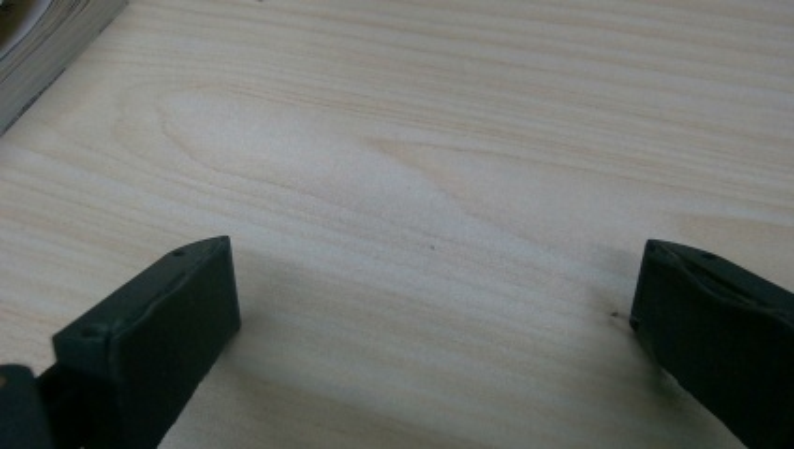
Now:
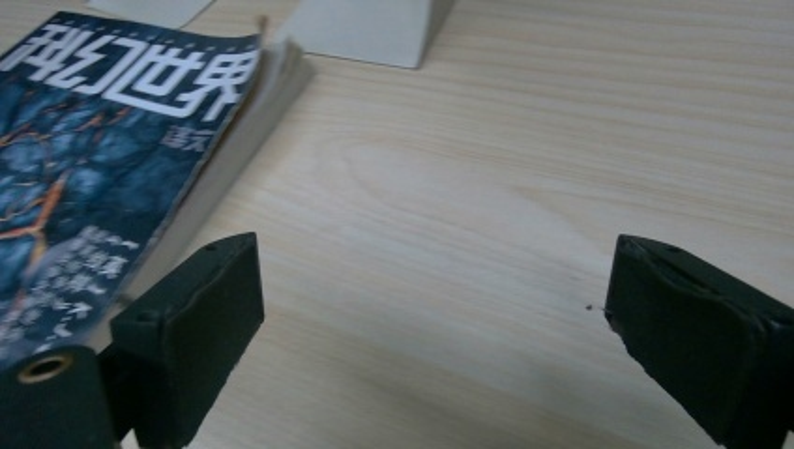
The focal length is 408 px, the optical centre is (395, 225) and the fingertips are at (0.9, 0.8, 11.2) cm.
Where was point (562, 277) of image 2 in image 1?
[419, 247]
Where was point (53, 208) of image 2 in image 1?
out of view
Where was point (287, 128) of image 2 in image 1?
[81, 71]
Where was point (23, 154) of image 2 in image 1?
out of view
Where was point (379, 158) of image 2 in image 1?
[201, 107]
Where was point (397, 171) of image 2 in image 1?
[224, 123]
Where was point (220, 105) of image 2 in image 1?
out of view
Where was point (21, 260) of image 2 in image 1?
out of view
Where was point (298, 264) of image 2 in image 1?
[76, 250]
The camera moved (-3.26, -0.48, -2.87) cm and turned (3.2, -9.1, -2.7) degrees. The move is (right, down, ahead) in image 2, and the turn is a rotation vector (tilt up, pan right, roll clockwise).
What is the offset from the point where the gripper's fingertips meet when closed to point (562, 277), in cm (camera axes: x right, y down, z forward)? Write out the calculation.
Same point in image 1: (419, 247)
Lens distortion: small
Corrected for the turn = (419, 247) rotated by (-3.2, 9.1, 2.7) degrees = (484, 273)
Shift in x = 484 - 562 = -78 px
Pixels from centre = 484 - 395 = 89 px
Depth = (focal length * move right - pixels from centre * move ahead) / shift = (408 * (-3.26) - 89 * (-2.87)) / (-78) = (-1330.08 - (-255.43)) / (-78) = -1074.65 / (-78) = 13.8 cm
Right of the camera = (x - centre x) * depth / focal length = (562 - 395) * 13.8 / 408 = 5.6 cm
Down from the camera = (y - centre y) * depth / focal length = (277 - 225) * 13.8 / 408 = 1.8 cm
From the fingertips = (right, down, depth) - fingertips = (5.6, 1.8, 13.8) - (0.9, 0.8, 11.2) = (4.7, 1.0, 2.6) cm
If I closed now, would that point be between the fingertips? no
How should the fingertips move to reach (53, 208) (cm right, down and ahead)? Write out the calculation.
Same point in image 1: out of view, so can't triangulate
Estimated depth ~ 16.4 cm
Right of the camera ~ -13.9 cm
Down from the camera ~ -0.7 cm
From the fingertips = (right, down, depth) - fingertips = (-13.9, -0.7, 16.4) - (0.9, 0.8, 11.2) = (-14.8, -1.5, 5.2) cm
If I closed now, would that point be between the fingertips? no
